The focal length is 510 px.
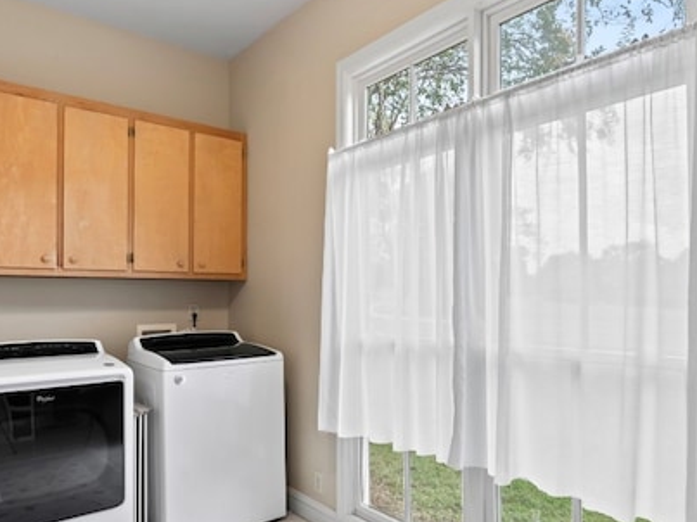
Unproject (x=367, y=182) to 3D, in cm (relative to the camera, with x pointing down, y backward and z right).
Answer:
(-35, -237, 10)

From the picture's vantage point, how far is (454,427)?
1.87 meters

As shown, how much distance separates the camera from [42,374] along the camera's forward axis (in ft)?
7.40

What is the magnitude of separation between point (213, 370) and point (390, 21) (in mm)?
1915

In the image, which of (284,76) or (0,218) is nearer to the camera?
(0,218)

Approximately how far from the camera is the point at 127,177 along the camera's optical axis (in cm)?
300

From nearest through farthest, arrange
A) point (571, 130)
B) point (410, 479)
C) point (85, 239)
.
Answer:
1. point (571, 130)
2. point (410, 479)
3. point (85, 239)

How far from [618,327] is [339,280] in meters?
1.34

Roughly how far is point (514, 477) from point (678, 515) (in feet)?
1.68

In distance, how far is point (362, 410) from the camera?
2.31 meters

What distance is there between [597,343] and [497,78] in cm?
110

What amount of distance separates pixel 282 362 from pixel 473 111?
1706 millimetres

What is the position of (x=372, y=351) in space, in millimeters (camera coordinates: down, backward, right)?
(420, -2277, 116)

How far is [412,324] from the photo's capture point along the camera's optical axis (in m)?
2.10

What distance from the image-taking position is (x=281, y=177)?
10.3ft

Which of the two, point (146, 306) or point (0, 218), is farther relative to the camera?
point (146, 306)

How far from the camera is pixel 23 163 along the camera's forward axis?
2694 mm

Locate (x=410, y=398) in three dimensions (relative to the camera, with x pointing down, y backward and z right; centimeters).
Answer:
(59, -209, 27)

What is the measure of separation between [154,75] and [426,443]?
288 centimetres

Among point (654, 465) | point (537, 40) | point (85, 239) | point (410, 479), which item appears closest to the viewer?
point (654, 465)

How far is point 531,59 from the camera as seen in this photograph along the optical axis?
6.27 ft

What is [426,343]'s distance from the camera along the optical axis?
6.74 feet

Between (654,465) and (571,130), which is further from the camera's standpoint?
(571,130)
